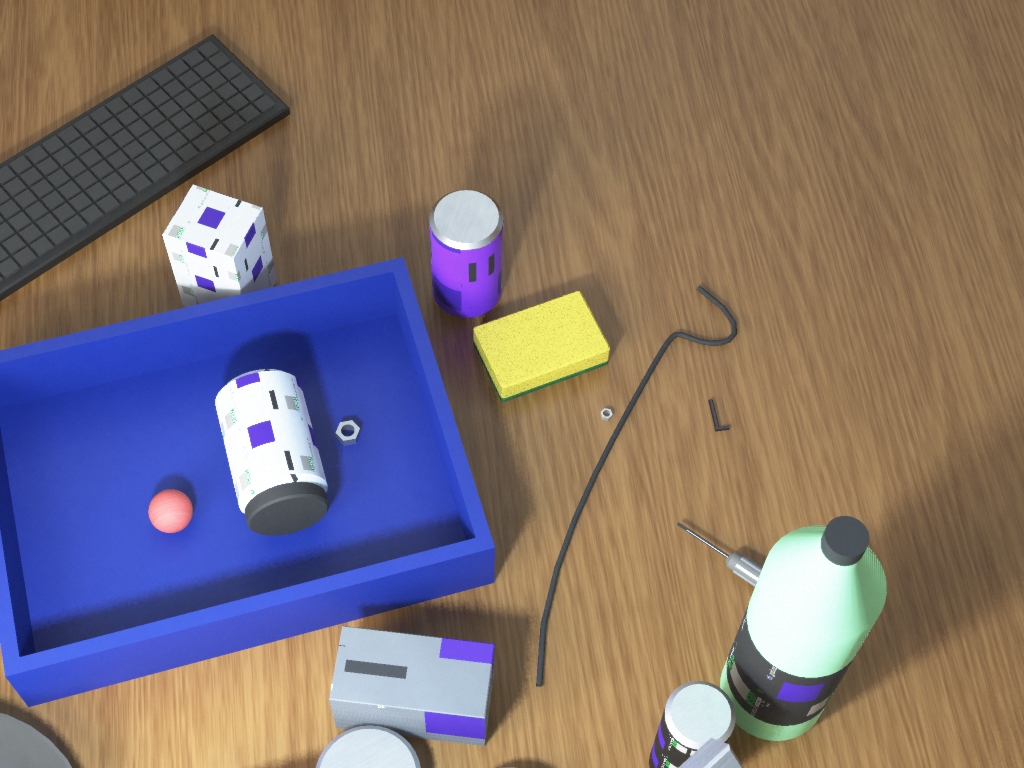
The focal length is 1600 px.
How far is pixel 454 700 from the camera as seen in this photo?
125.2cm

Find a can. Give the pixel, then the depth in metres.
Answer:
[466,253], 1.416 metres

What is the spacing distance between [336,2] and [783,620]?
90.4 centimetres

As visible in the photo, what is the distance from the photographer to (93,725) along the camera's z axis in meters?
1.312

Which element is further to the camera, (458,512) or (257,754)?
(458,512)

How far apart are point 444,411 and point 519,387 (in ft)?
0.341

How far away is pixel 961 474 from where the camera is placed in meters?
1.442

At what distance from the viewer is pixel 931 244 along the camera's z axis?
1.567 meters

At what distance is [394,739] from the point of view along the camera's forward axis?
1.275 metres

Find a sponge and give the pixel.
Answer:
(541, 346)

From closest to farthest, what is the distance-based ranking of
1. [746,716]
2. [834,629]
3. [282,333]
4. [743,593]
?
[834,629] → [746,716] → [743,593] → [282,333]

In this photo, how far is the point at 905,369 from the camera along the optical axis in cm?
149.6

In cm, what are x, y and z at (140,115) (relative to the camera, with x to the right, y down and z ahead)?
(-37.4, -27.0, 160.8)

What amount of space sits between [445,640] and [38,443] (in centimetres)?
43.3

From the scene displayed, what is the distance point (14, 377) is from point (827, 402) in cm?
73.6

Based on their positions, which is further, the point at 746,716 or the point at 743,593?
the point at 743,593

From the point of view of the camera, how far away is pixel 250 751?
130.4 cm

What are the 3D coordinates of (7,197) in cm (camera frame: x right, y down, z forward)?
(-49.0, -18.1, 155.3)

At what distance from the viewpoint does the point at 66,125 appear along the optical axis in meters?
1.602
